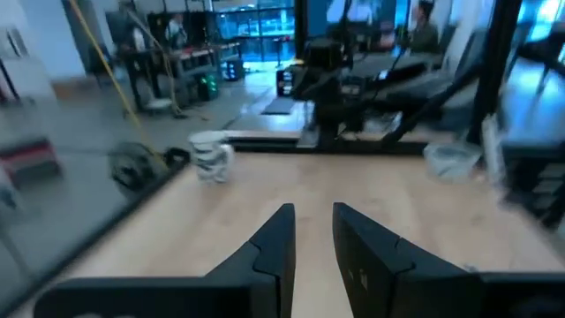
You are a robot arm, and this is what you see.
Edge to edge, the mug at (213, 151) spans 9.3cm.
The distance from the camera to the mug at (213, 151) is 61.8cm.
